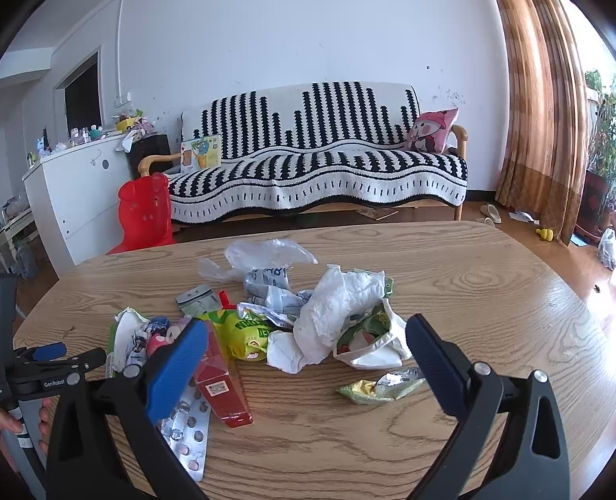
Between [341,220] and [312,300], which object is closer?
[312,300]

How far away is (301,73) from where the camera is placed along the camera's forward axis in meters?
1.358

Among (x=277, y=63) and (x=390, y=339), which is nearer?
(x=390, y=339)

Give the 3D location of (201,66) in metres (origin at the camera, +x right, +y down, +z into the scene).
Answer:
(-0.798, -1.382, 1.291)

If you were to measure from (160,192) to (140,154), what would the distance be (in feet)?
2.590

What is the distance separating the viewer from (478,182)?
66.63 inches

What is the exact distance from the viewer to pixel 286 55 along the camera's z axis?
129.0 centimetres

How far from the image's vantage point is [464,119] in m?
1.447

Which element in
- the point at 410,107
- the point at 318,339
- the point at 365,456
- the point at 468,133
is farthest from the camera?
the point at 468,133

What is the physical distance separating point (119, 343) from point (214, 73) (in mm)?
1856

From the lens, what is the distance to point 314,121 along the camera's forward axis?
1354mm

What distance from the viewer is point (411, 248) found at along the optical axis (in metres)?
0.395

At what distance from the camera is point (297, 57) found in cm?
130.0

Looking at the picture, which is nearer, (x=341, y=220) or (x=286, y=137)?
(x=286, y=137)

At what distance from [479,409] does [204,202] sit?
3.715 feet

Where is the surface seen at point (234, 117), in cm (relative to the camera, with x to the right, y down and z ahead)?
(-47.8, -87.2, 136.4)

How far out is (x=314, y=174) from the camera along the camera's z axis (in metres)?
0.975

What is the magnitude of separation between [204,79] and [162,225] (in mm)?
1224

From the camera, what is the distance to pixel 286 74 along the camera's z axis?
4.467 ft

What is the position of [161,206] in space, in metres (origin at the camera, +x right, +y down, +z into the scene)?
(-0.661, -0.196, 0.940)

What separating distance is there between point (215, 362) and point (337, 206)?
99.2 cm

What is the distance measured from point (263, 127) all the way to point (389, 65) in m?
1.041

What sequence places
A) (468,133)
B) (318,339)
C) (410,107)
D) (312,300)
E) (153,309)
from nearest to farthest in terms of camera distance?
(318,339) < (312,300) < (153,309) < (410,107) < (468,133)
